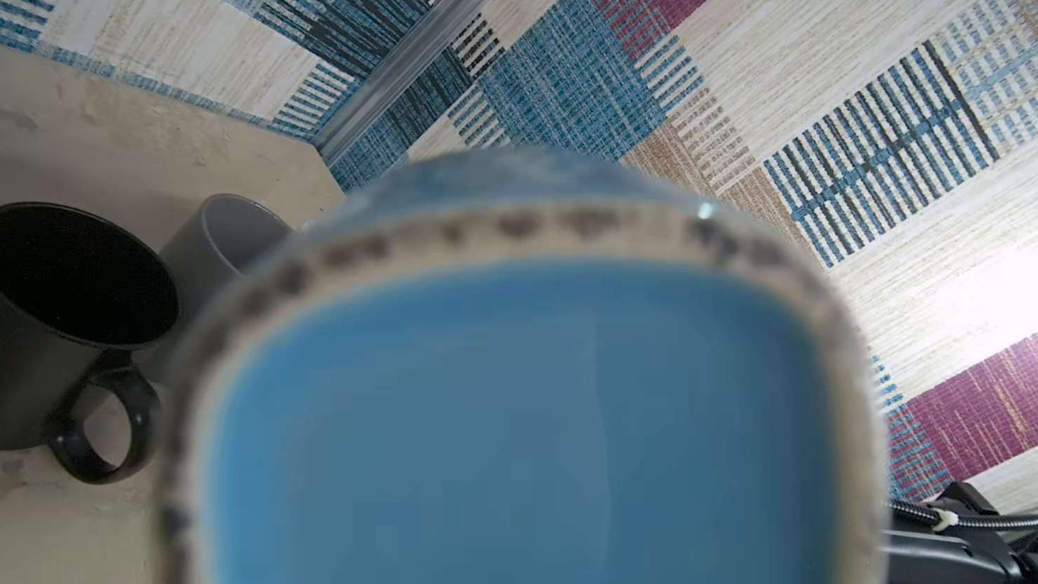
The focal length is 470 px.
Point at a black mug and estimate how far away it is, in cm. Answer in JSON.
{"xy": [52, 291], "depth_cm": 26.8}
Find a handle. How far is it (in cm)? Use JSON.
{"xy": [117, 378], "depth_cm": 23.4}
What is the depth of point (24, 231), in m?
0.232
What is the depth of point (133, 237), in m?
0.261
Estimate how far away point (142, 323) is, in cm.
26.6
